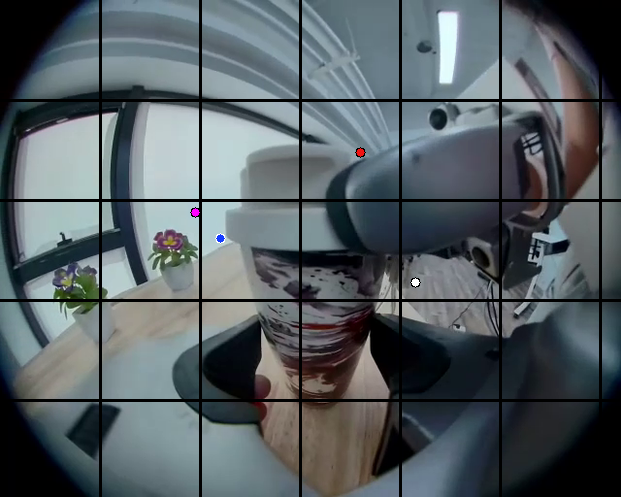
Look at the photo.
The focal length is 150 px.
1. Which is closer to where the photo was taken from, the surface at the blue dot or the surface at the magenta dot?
The surface at the magenta dot
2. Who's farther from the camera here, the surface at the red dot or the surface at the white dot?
The surface at the red dot
